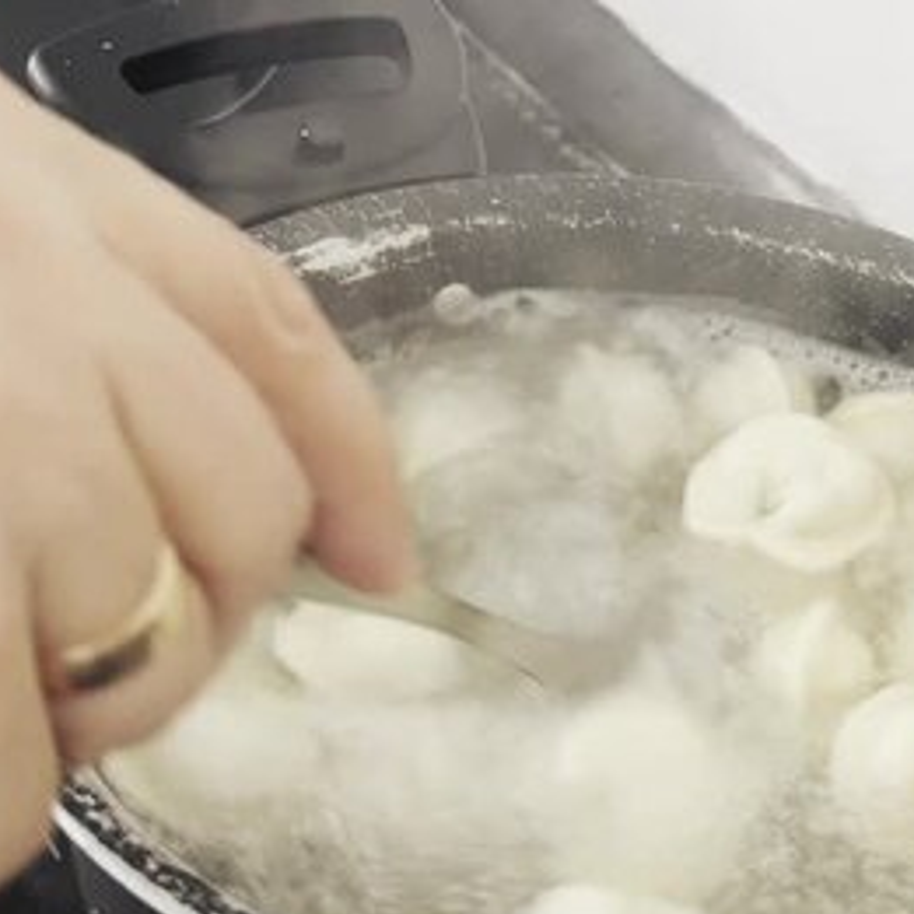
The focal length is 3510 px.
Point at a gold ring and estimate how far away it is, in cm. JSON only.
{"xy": [127, 635], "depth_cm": 48.3}
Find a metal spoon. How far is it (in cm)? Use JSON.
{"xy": [471, 628], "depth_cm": 64.2}
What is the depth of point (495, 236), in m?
0.718
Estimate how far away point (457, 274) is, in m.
0.721
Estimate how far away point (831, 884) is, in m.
0.657
